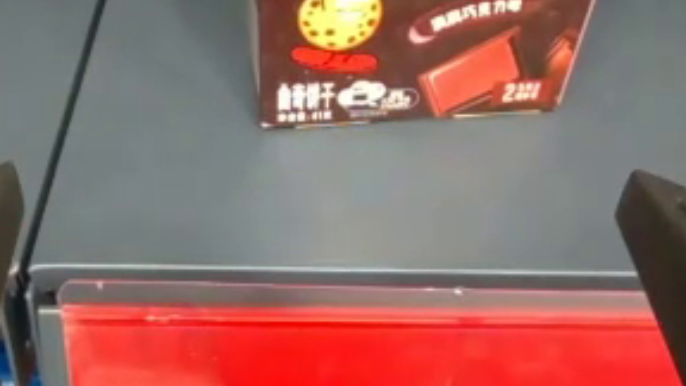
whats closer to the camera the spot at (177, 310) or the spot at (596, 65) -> the spot at (177, 310)
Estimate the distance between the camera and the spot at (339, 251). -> about 20.5 cm
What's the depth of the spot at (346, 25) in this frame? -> about 21.3 cm
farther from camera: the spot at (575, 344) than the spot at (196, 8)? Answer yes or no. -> no
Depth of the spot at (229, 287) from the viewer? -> about 19.5 cm
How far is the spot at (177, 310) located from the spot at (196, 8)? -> about 12.8 cm
